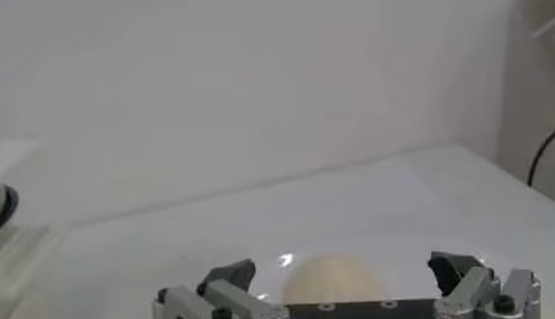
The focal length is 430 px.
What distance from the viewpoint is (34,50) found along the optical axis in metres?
0.570

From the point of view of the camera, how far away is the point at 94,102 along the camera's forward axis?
594mm

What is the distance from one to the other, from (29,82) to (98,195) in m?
0.173

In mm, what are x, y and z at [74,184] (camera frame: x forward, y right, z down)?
(634, -281, 35)

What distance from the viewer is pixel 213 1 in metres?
0.550

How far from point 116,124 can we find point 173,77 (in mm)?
103

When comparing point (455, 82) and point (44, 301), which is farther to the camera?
point (455, 82)

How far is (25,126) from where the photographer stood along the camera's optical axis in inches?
23.64

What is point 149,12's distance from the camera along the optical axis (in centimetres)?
55.4

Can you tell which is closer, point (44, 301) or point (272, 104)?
point (44, 301)

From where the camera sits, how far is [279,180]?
650 millimetres

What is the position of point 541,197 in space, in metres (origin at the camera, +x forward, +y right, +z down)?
(0.566, 0.368, 0.053)

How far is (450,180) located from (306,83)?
0.269 m

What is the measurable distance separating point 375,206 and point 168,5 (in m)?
0.375

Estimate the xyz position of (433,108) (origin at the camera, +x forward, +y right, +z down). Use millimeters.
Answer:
(606, 226, -74)

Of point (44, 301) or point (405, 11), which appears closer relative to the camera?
point (44, 301)

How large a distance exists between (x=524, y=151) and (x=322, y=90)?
34.0cm

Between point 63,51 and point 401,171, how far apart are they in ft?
1.661

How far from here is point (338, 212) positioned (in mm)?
582

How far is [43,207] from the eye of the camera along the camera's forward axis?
0.645 m

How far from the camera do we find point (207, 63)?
578 millimetres
